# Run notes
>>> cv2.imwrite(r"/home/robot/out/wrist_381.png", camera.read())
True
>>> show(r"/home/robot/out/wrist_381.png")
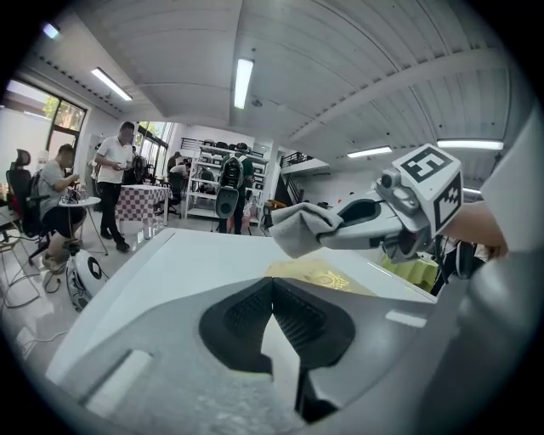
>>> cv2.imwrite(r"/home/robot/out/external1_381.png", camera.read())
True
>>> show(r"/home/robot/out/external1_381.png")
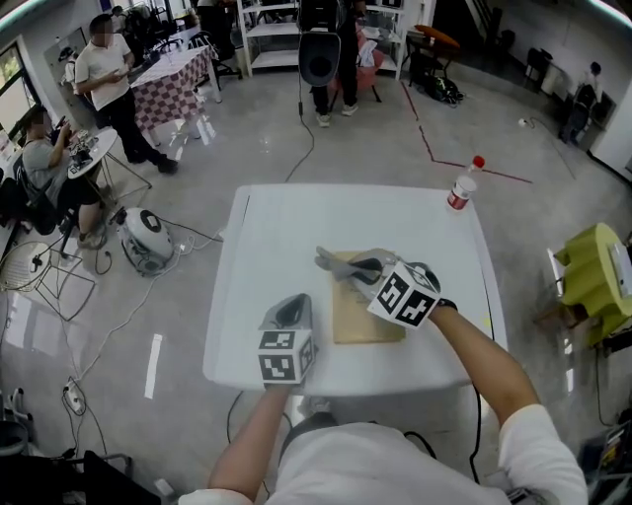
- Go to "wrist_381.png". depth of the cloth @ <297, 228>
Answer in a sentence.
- Along the camera's viewing axis, the cloth @ <297, 228> is 0.16 metres out.
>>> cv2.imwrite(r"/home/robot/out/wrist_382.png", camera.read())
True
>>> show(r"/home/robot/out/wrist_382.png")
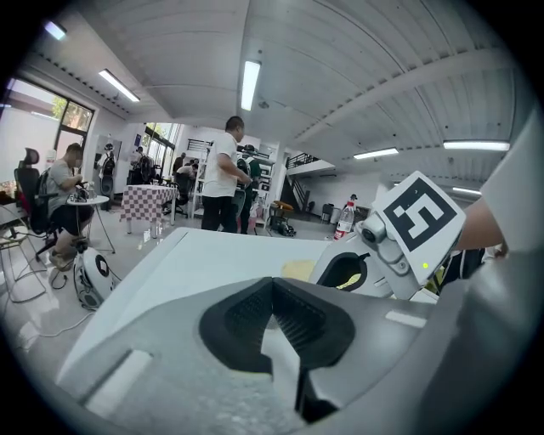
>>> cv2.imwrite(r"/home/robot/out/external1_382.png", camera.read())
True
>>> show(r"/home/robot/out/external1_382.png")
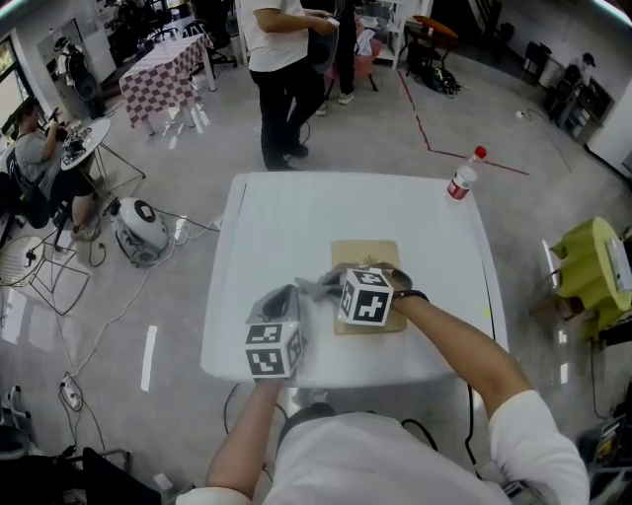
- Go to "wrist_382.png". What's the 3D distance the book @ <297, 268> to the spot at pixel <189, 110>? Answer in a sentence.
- The distance from the book @ <297, 268> to the spot at pixel <189, 110> is 4.52 metres.
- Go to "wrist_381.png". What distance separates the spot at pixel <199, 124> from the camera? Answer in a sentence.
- The camera's distance to the spot at pixel <199, 124> comes out to 3.09 metres.
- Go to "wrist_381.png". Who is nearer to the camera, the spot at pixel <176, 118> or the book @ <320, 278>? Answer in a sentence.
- Out of the spot at pixel <176, 118> and the book @ <320, 278>, closest to the camera is the book @ <320, 278>.
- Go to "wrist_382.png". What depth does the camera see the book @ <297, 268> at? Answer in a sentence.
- The camera's distance to the book @ <297, 268> comes out to 0.27 metres.
